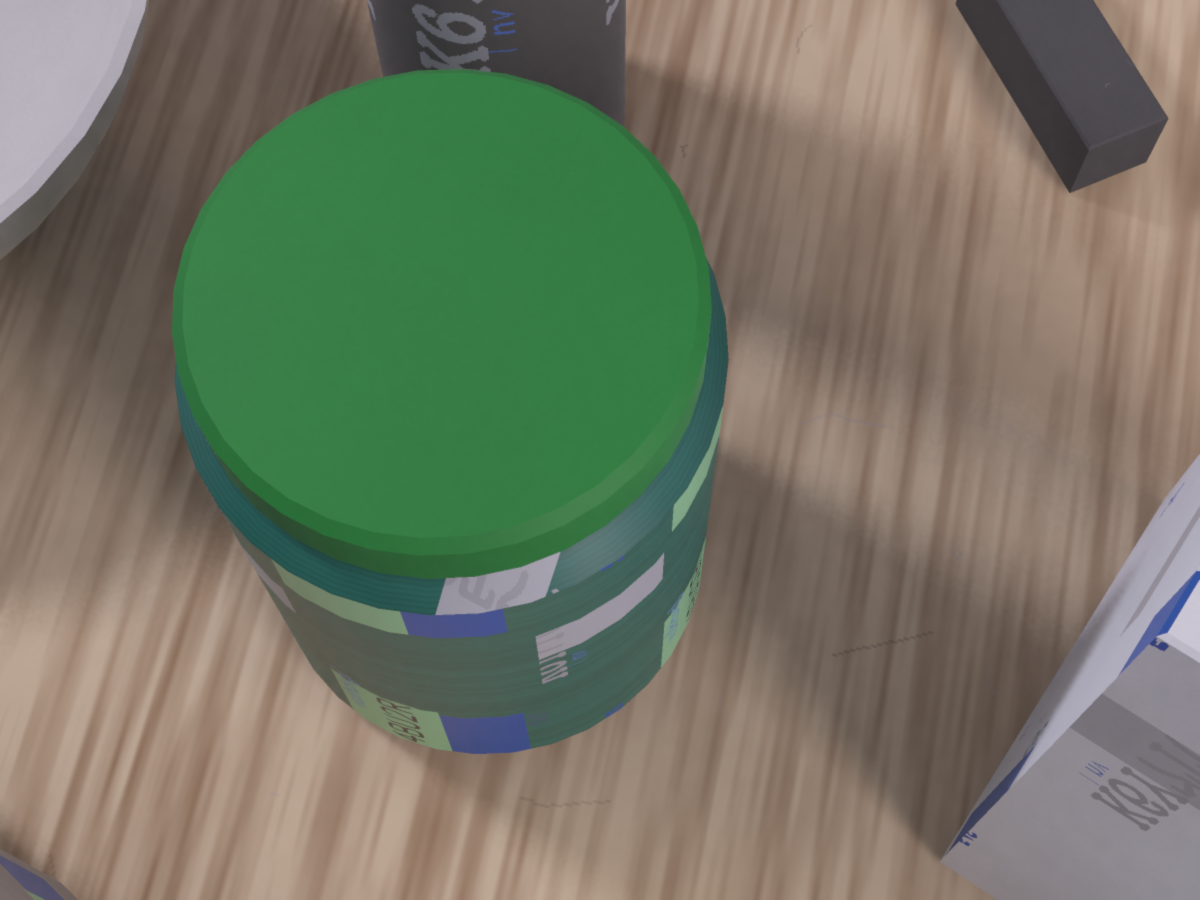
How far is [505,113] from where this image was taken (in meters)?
0.295

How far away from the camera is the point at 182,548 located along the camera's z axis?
399 mm

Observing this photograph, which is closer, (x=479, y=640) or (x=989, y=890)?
(x=479, y=640)

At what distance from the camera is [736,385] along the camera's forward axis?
1.349 ft

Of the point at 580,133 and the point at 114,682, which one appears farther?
the point at 114,682

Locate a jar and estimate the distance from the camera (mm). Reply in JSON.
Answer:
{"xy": [459, 400], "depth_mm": 277}

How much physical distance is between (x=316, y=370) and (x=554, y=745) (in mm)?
130

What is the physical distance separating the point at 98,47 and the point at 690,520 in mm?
192

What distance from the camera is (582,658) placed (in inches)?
12.87

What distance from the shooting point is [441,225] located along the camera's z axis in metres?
0.287

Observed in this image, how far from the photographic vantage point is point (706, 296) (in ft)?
0.932

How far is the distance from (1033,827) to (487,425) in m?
0.118

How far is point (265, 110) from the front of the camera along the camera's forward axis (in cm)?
43.8

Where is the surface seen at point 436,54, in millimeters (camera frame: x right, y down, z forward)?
(-32, -77, 365)

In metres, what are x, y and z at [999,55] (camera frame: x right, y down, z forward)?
(0.092, -0.091, 0.434)

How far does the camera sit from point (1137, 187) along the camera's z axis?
0.428 meters

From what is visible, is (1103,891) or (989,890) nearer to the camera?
(1103,891)
